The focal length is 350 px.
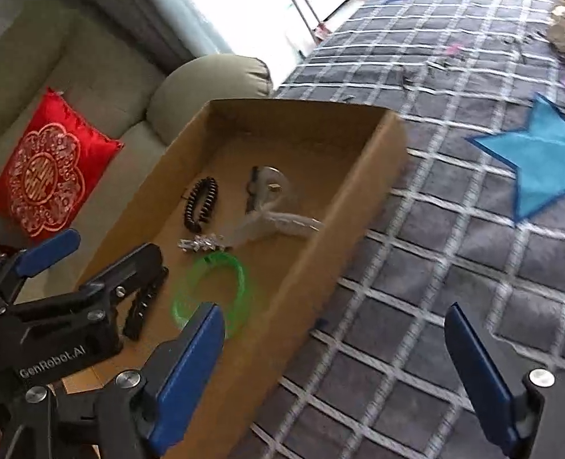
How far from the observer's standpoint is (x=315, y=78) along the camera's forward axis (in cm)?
38.8

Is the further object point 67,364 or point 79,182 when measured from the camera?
point 79,182

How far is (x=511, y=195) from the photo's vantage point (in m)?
0.200

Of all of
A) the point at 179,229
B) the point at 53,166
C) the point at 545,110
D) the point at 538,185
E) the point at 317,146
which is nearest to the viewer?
the point at 538,185

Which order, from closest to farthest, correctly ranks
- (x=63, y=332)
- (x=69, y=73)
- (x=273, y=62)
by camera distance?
(x=63, y=332) → (x=69, y=73) → (x=273, y=62)

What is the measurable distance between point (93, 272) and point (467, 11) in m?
0.534

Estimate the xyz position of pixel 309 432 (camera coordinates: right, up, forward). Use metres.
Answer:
(0.013, -0.125, 0.191)

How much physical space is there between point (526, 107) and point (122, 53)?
44.76 inches

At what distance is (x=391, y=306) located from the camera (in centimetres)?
20.8

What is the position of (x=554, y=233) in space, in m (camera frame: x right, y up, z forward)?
(0.168, -0.004, 0.171)

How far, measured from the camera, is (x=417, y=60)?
0.320 metres

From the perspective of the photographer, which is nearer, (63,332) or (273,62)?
(63,332)

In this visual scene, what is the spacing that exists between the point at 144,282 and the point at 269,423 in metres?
0.121

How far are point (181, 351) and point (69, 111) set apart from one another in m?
1.066

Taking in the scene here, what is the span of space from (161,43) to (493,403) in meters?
1.153

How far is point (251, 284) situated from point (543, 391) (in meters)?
0.230

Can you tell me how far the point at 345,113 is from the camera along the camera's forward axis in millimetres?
261

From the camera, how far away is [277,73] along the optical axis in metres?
1.210

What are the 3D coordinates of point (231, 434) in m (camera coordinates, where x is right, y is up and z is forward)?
(-0.036, -0.129, 0.194)

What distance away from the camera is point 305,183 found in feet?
0.981

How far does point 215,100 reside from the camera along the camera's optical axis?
0.375 m

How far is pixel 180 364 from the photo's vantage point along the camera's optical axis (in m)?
0.088
